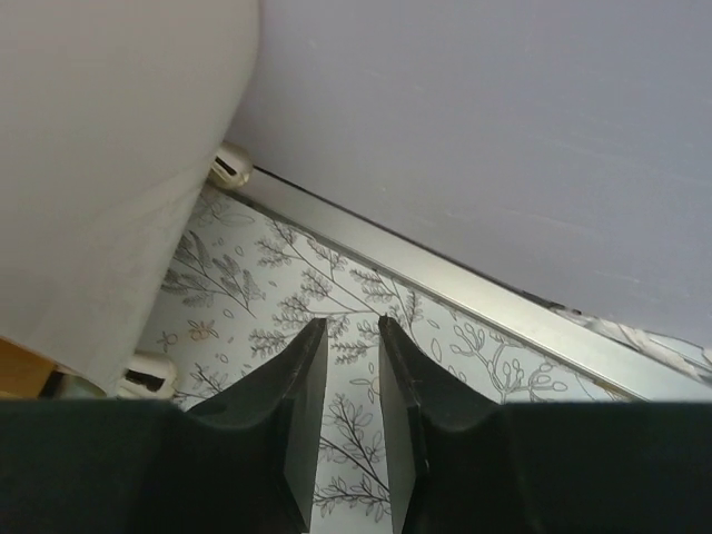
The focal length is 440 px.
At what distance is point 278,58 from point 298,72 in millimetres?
11

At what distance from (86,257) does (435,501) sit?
0.12 metres

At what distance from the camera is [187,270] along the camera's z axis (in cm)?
23.8

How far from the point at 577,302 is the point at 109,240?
209 mm

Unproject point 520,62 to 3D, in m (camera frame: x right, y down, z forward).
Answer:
(0.055, -0.070, 0.145)

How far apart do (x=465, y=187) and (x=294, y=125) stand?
0.10 meters

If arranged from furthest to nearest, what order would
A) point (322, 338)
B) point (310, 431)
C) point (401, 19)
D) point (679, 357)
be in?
point (679, 357)
point (401, 19)
point (322, 338)
point (310, 431)

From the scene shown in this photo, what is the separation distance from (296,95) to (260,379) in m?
0.16

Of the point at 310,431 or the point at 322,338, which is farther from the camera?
the point at 322,338

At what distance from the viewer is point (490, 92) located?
160mm

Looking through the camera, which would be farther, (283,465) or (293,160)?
(293,160)

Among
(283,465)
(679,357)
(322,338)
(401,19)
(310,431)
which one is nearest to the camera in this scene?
(283,465)

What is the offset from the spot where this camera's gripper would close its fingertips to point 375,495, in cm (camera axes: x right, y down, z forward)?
(0.9, 7.4, 3.1)

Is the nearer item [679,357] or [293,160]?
[679,357]

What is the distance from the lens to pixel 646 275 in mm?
192

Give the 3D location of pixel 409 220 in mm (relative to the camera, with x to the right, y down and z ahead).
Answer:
(29, -28, 238)

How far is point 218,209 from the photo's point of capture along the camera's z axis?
25.5 centimetres

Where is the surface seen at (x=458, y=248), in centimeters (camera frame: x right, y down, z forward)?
(5.5, -1.2, 23.3)

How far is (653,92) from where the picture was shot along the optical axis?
132mm

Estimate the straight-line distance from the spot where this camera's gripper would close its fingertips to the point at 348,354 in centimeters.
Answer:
6.3

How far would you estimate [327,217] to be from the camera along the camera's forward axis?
25.3 centimetres

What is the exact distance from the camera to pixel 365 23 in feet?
0.54

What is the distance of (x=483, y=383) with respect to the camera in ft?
0.65

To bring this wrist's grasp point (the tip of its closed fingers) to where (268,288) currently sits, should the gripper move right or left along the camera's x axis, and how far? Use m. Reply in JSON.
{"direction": "left", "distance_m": 0.044}

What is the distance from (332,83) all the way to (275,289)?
0.10 meters

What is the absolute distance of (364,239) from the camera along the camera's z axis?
243 mm

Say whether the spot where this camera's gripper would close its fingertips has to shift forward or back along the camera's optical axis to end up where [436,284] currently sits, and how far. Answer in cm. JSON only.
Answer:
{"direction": "forward", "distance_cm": 7.7}
